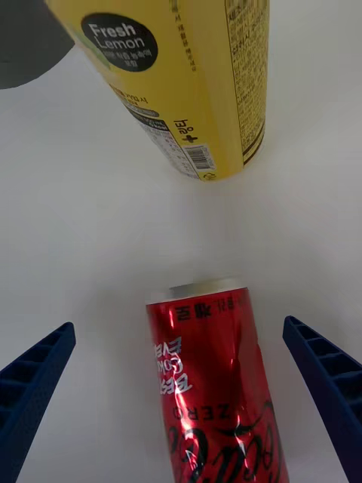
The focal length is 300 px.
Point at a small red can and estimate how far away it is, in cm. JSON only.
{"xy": [211, 377], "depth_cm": 12.2}
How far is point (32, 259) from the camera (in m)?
0.212
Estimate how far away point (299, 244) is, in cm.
16.7
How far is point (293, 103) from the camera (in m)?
0.177
